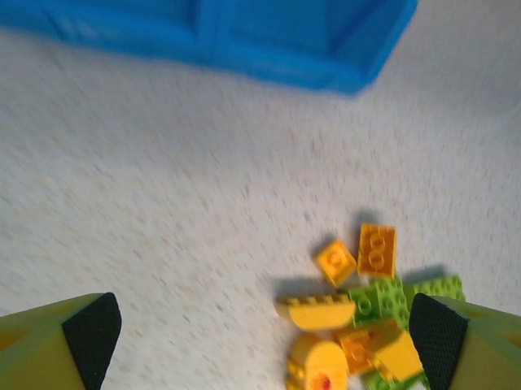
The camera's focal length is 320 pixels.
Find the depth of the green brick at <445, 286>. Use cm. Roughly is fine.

32 centimetres

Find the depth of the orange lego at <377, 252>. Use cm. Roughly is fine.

30 centimetres

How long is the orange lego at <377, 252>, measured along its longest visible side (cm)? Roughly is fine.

5 centimetres

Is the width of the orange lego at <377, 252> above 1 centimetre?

Yes

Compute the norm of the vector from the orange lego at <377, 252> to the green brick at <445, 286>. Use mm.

91 millimetres

